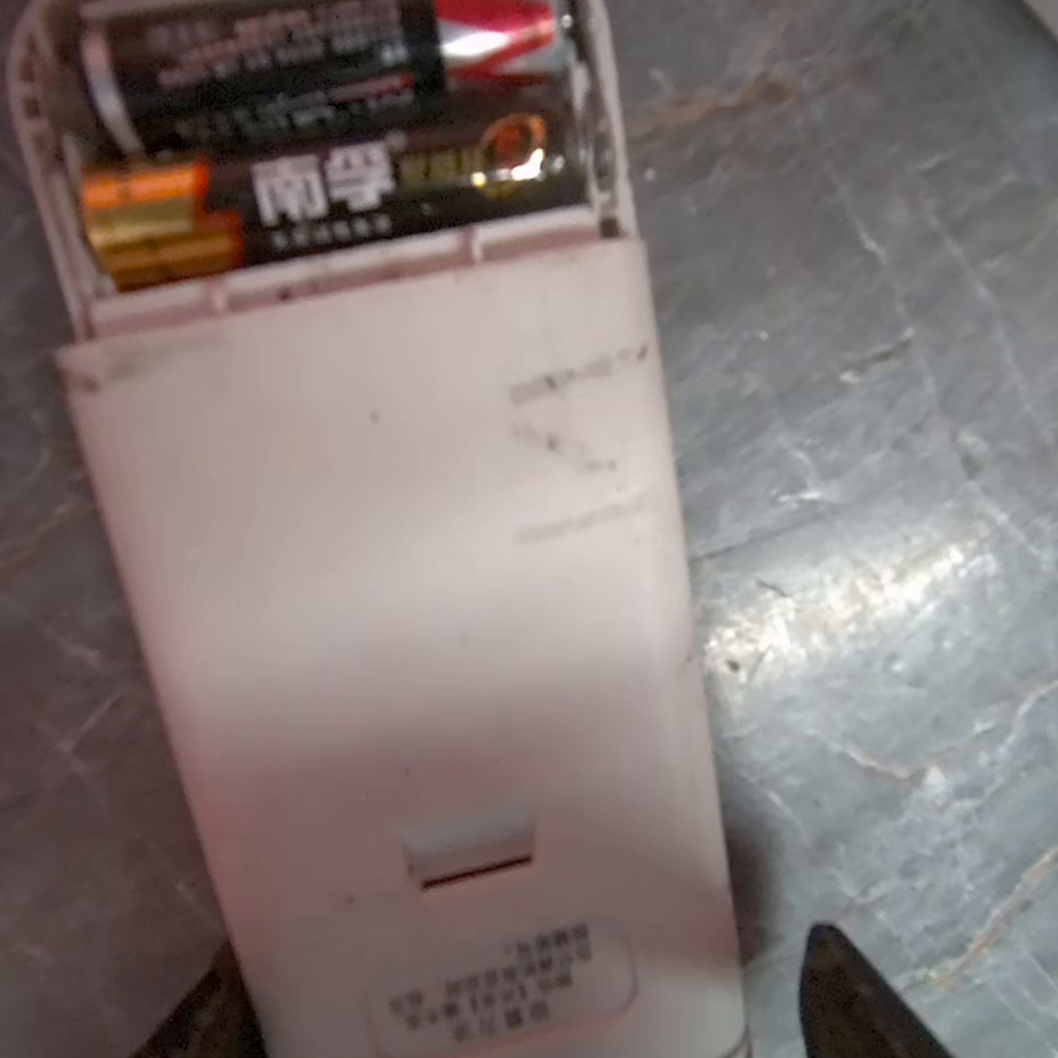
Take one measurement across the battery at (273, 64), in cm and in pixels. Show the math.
Real size ≈ 4.2 cm
Endpoints: (86, 83), (570, 35)
Size in the image = √((570 - 86)² + (83 - 35)²) = 486 px
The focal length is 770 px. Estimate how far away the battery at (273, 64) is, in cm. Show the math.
Distance from the camera = focal length · real size / size in the image = 770 · 4.2 / 486 = 6.7 cm
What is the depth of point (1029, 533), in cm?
9.6
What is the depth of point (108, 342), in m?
0.065
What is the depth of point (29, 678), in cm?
8.8
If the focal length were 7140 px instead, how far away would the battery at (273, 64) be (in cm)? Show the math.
Distance from the camera = focal length · real size / size in the image = 7140 · 4.2 / 486 = 61.7 cm
